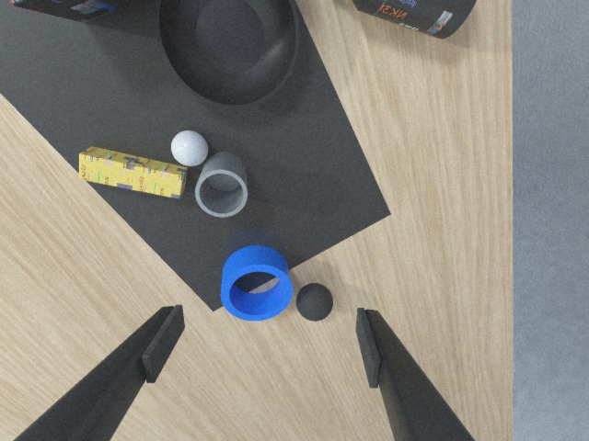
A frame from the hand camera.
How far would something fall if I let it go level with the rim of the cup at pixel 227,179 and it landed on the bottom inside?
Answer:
6.6 centimetres
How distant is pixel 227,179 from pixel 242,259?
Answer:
11.0 centimetres
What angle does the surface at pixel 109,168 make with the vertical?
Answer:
90°
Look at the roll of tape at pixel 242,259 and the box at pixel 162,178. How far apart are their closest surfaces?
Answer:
11.4 centimetres
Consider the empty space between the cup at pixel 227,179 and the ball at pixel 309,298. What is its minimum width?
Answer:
17.8 centimetres
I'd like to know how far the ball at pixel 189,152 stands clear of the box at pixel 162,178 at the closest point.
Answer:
1.0 centimetres
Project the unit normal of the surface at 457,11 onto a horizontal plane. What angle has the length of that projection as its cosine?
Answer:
63°
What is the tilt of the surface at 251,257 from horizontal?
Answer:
90°
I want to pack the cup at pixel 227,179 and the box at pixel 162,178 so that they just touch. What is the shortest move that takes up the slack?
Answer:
1.9 centimetres
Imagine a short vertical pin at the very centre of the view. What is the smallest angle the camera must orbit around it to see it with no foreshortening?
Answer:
62°
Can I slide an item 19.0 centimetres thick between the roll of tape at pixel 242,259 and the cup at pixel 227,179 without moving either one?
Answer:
Nope
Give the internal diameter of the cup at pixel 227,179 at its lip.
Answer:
4.6 centimetres
